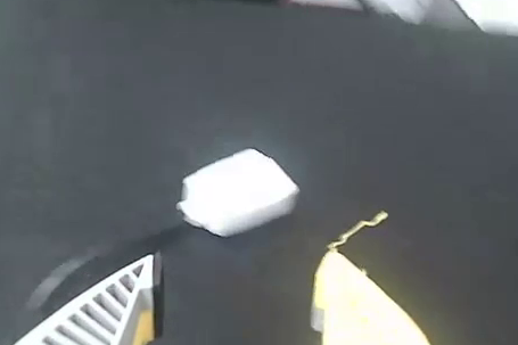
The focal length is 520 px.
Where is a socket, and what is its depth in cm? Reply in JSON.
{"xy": [237, 191], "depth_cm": 28.1}
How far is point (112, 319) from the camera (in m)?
0.103
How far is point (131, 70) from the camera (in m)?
0.369
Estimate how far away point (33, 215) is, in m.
0.278
